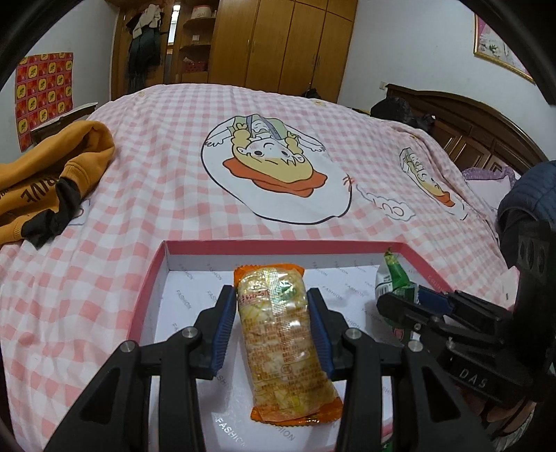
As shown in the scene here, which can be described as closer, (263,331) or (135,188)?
(263,331)

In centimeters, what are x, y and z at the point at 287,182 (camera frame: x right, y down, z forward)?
(3.1, -9.2, 34.7)

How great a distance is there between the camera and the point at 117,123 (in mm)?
337

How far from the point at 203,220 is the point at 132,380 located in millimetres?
206

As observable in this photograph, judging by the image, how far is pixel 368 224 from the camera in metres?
0.306

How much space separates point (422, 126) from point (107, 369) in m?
1.555

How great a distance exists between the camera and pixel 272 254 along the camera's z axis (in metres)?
0.203

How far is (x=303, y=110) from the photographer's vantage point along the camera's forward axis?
0.532 meters

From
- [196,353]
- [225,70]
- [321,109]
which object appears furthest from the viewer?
[225,70]

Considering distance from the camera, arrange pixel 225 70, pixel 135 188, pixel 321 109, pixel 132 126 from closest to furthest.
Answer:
pixel 135 188, pixel 132 126, pixel 321 109, pixel 225 70

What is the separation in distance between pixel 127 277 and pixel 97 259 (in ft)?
0.147

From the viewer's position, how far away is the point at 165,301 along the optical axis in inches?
6.20

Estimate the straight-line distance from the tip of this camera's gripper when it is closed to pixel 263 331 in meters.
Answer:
0.032

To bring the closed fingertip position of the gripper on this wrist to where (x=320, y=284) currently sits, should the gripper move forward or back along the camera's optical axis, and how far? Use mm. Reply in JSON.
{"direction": "forward", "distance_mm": 75}

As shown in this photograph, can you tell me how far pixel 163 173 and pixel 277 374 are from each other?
30.6cm

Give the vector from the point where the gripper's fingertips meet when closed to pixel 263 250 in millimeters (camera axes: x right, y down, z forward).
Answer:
(-5, -22, 69)

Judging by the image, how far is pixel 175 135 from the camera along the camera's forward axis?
1.167 feet

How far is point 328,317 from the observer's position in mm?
89

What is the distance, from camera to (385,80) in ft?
4.785

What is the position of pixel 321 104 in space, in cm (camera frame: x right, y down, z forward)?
(17.3, -44.1, 58.9)

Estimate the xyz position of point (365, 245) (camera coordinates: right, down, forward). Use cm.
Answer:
(11.0, 0.9, 22.7)

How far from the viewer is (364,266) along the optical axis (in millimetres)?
238

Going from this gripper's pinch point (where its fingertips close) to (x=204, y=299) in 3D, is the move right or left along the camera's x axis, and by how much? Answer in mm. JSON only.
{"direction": "left", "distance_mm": 54}

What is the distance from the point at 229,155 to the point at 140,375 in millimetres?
361

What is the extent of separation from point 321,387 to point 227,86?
2.380 ft

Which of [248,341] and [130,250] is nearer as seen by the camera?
[248,341]
